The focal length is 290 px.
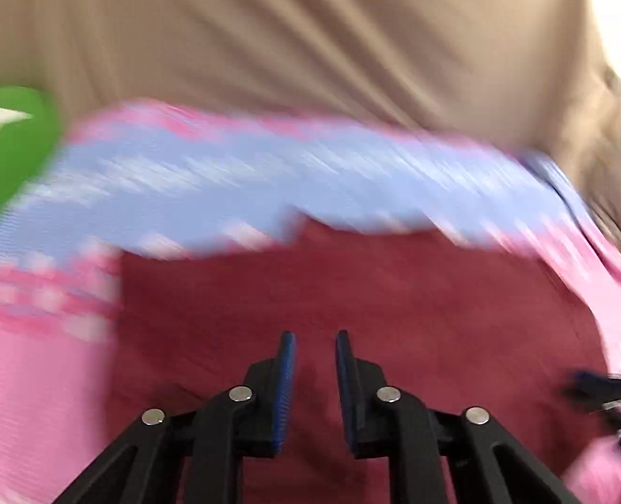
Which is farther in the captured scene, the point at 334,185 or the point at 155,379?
the point at 334,185

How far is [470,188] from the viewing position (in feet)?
1.543

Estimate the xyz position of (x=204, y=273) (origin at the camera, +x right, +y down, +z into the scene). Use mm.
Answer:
(-90, 18, 235)

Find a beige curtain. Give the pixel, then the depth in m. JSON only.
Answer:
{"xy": [316, 36], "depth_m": 0.382}

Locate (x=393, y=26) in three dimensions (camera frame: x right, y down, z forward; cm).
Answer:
(13.6, -38.2, 36.3)

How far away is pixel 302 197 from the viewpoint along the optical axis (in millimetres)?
383

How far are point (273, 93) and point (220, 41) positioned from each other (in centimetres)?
14.3

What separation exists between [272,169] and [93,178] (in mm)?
284

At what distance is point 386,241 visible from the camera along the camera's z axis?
0.961 ft

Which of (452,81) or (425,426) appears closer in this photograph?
(425,426)

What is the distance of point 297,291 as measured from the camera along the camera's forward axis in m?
0.228

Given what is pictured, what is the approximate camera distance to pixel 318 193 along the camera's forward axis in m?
0.389

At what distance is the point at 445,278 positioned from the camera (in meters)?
0.259

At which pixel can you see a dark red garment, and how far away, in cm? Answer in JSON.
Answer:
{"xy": [363, 296], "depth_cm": 23.0}

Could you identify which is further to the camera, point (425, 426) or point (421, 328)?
point (421, 328)

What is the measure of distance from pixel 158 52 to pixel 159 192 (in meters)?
0.266

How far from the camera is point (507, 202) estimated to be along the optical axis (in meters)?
0.467

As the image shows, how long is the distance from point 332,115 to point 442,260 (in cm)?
37.9

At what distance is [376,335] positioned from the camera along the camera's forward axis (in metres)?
0.205
